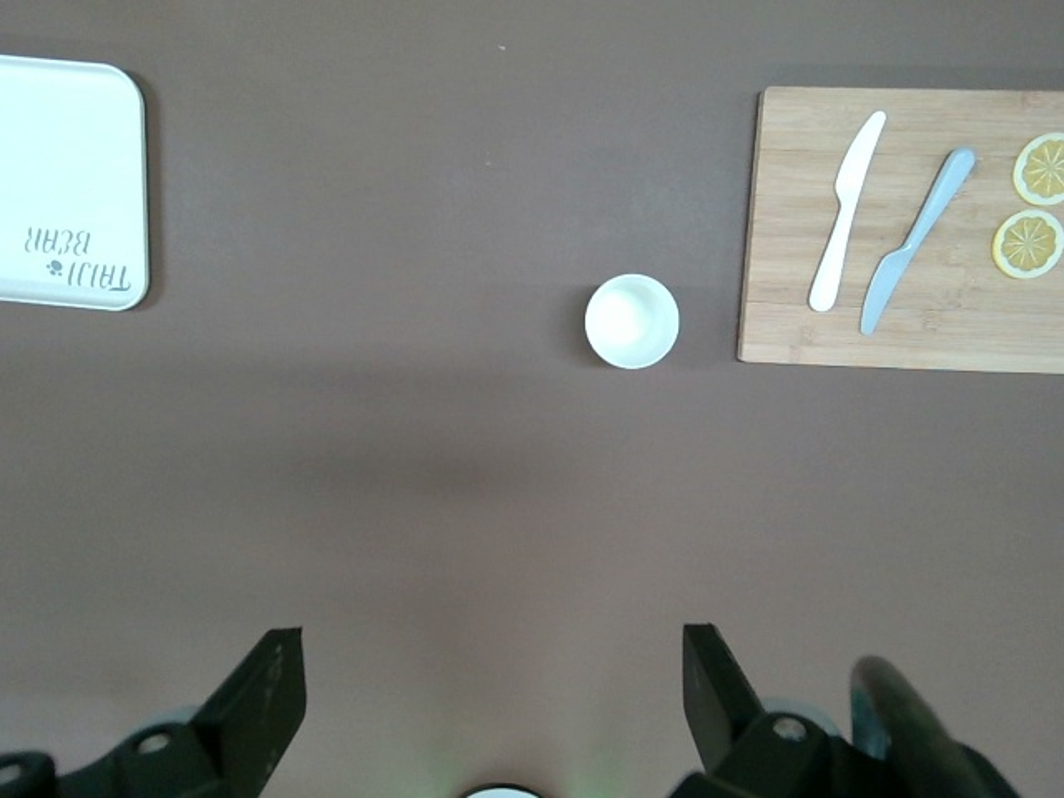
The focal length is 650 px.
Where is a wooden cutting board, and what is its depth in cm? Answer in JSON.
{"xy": [782, 216], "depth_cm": 57.1}
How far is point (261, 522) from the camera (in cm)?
65.9
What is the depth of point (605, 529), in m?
0.643
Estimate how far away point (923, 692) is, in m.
0.659
